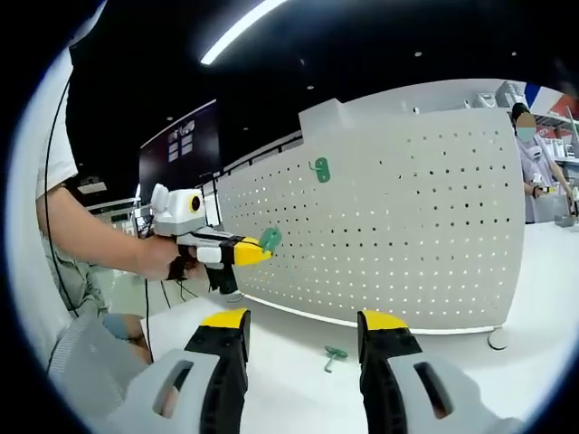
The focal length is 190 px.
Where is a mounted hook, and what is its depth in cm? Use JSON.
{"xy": [319, 169], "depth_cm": 33.1}
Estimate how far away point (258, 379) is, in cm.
22.8
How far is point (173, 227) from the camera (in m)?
0.217
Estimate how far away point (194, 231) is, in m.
0.262
